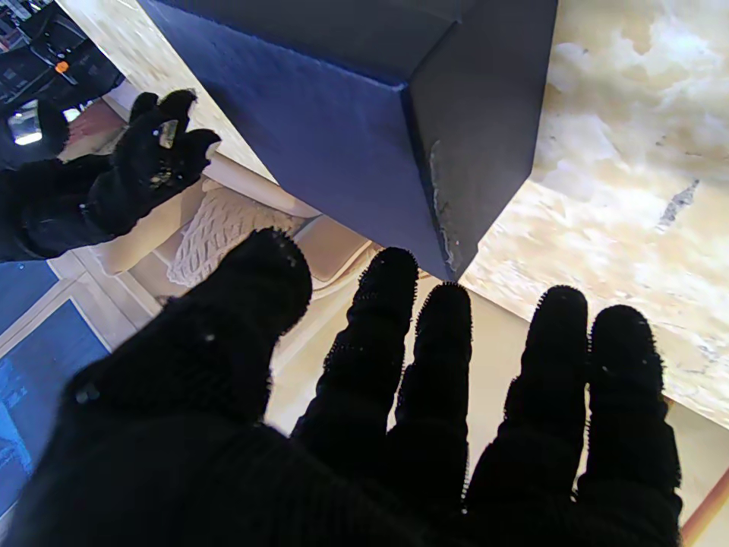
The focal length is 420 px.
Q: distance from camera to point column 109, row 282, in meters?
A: Around 0.63 meters.
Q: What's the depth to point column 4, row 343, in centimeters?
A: I'd estimate 61 centimeters.
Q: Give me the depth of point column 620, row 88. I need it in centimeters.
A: Its depth is about 16 centimeters.
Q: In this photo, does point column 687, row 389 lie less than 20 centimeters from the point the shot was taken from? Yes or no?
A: no
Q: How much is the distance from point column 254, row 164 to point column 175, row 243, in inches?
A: It's about 7 inches.
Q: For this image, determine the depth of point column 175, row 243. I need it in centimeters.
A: About 65 centimeters.
